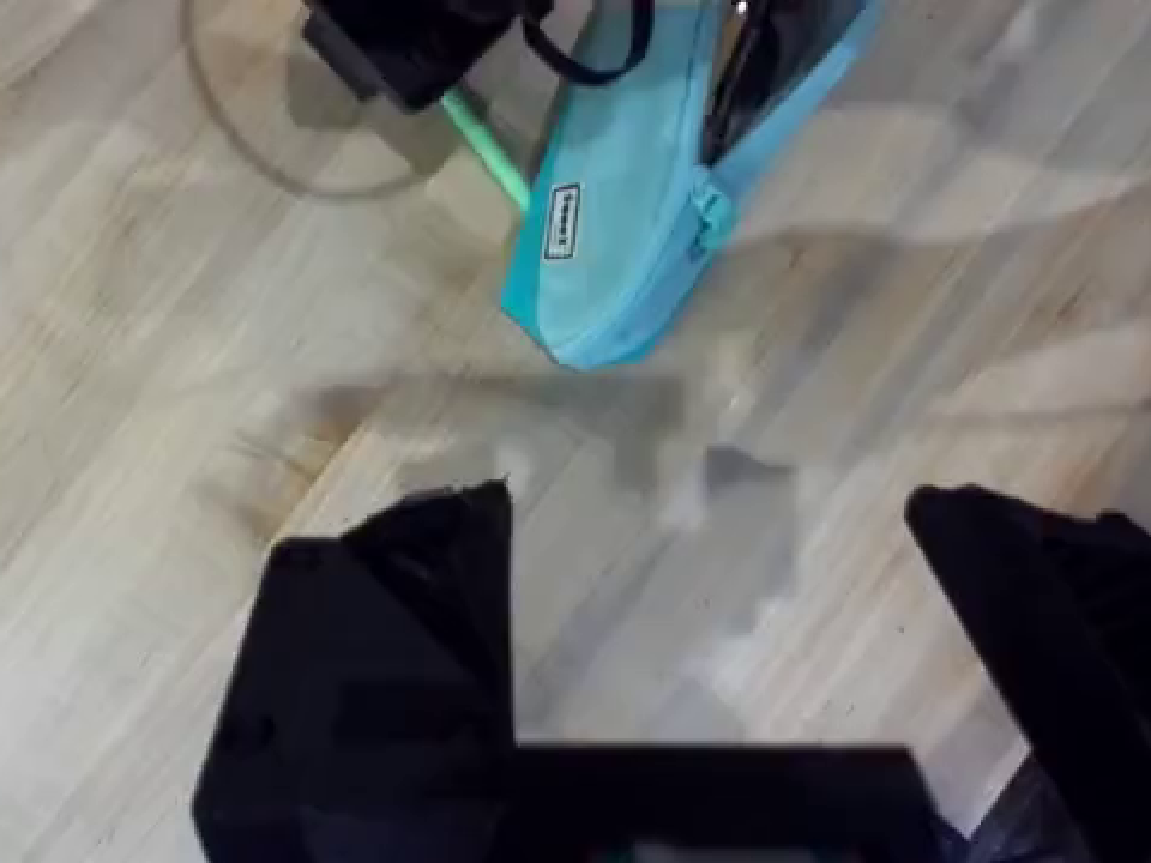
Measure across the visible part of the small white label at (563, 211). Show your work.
Physical size ≈ 3.1 cm
Endpoints: (559, 256), (567, 185)
Size in pixels = √((567 - 559)² + (256 - 185)²) = 71 px
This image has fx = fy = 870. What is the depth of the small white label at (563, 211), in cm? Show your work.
Distance from the camera = focal length · physical size / size in pixels = 870 · 3.1 / 71 = 38.0 cm
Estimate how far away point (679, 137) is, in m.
0.334
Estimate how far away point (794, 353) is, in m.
0.432
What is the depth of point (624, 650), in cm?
42.4
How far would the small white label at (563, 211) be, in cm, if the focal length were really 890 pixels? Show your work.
Distance from the camera = focal length · physical size / size in pixels = 890 · 3.1 / 71 = 38.9 cm
